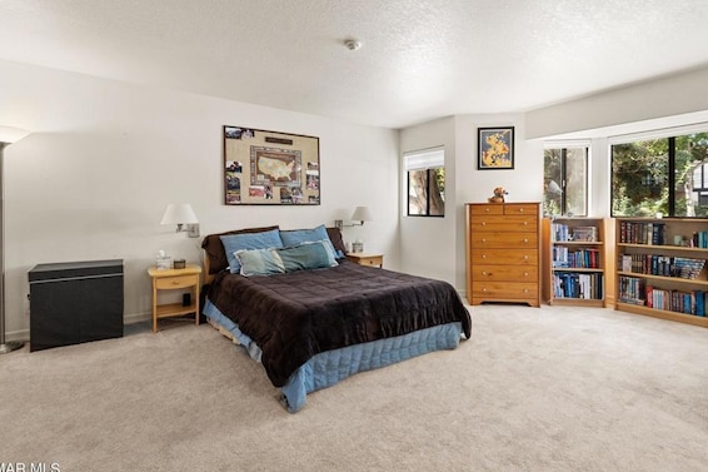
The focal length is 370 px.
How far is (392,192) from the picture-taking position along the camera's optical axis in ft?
19.9

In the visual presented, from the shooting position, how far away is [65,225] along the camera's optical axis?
12.4 ft

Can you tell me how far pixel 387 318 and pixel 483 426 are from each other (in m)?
1.04

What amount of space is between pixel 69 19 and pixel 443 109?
3.89 meters

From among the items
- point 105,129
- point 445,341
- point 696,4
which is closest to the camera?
point 696,4

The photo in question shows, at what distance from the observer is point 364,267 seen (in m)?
4.31

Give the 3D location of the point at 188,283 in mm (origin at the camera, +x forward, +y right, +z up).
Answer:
(3906, -1709, -488)

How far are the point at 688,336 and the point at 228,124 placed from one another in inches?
215

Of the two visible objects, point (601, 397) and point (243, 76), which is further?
point (243, 76)

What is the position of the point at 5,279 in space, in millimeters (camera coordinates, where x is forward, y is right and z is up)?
(3549, -3200, -398)

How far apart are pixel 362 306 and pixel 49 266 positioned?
3.00 meters

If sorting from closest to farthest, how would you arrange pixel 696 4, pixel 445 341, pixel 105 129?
pixel 696 4 → pixel 445 341 → pixel 105 129

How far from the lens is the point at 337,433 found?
6.82ft

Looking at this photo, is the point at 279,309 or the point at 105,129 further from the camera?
the point at 105,129

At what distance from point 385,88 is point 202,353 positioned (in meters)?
3.20

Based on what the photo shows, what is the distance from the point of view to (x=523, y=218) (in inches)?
181

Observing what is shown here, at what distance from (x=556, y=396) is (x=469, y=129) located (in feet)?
12.3

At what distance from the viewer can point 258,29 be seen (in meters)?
2.73

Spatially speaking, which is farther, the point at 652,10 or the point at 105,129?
the point at 105,129

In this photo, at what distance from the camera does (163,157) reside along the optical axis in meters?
4.21

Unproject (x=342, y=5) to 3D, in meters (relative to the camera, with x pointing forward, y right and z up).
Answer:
(2.37, -0.07, 1.51)

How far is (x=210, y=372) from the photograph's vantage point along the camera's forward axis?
2891 millimetres

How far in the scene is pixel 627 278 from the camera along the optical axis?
443 centimetres
